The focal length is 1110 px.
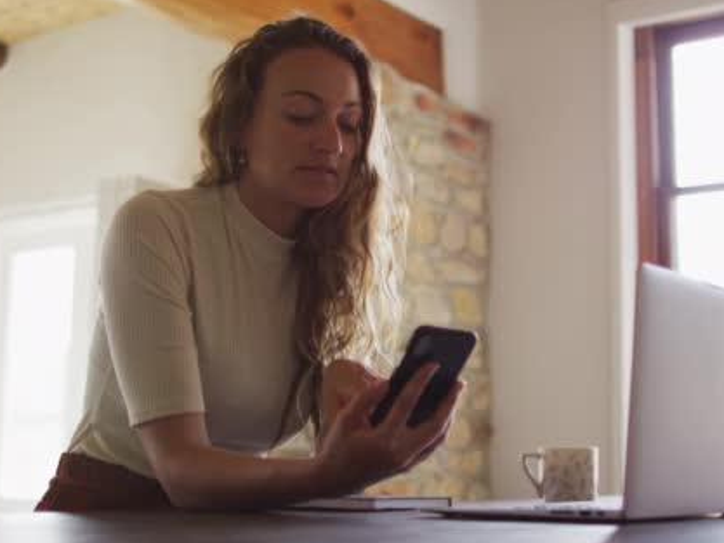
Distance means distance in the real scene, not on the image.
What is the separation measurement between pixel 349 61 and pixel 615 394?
2.24m

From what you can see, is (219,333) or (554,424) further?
(554,424)

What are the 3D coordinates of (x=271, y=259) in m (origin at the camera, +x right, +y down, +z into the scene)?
(-0.13, -0.02, 1.66)

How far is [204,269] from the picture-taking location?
1544mm

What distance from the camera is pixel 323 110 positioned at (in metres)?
1.68

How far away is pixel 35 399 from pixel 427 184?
2134 mm

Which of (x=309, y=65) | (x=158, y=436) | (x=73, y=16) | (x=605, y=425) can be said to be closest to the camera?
(x=158, y=436)

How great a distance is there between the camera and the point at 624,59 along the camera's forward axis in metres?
3.85

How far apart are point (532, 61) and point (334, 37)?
8.07 feet

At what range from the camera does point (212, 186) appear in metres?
1.71

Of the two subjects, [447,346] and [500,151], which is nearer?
[447,346]

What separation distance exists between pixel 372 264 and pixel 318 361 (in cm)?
27

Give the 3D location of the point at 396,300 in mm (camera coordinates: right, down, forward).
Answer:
(62, 53, 1984)

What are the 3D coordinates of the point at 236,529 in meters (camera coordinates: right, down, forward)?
(-0.12, 0.24, 1.04)

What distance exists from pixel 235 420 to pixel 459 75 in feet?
9.07

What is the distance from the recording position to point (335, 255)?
172 cm

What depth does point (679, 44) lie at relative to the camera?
389 cm

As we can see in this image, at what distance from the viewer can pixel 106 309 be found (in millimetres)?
1463

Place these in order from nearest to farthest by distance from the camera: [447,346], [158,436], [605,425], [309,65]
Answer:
[447,346] < [158,436] < [309,65] < [605,425]

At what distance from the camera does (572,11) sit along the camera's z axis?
3.99 meters

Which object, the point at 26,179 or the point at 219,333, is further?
the point at 26,179

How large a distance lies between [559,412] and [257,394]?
7.89ft

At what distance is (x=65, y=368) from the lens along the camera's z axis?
472 cm
